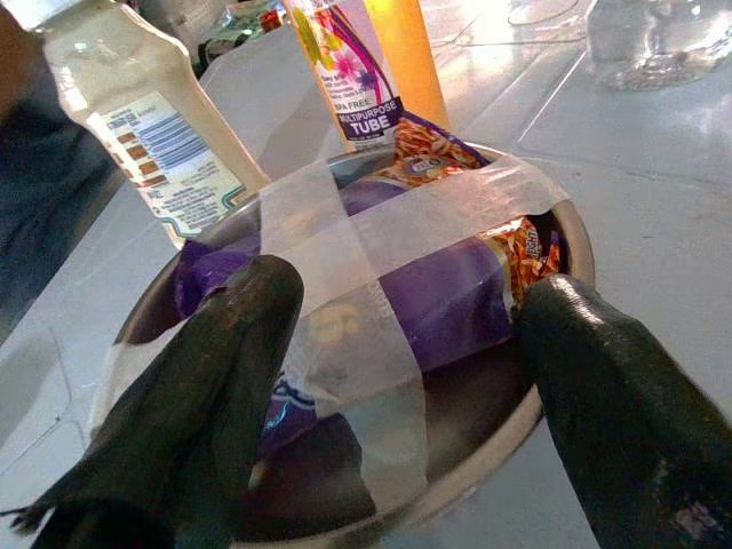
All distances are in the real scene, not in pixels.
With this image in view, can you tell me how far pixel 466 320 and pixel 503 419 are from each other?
27mm

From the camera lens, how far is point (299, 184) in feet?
0.606

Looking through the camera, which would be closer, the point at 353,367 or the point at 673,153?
the point at 353,367

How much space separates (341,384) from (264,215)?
0.275ft

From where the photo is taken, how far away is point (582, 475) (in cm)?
7.3

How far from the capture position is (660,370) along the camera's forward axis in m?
0.061

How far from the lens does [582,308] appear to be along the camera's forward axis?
7.7 centimetres

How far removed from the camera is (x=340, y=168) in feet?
0.605

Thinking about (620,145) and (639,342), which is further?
(620,145)

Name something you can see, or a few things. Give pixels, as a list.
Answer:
- bowl [504,413]

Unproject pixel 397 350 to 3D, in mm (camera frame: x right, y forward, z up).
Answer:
(8, 115, -20)

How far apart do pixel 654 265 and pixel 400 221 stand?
87 millimetres

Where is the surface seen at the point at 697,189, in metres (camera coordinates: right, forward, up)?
(0.123, 0.171, 0.029)

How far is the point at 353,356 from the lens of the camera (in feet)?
0.389

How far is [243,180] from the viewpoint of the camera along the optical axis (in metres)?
0.208

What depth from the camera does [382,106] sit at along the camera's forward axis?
0.181 m

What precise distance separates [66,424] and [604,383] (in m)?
0.246

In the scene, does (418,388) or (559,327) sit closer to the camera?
(559,327)
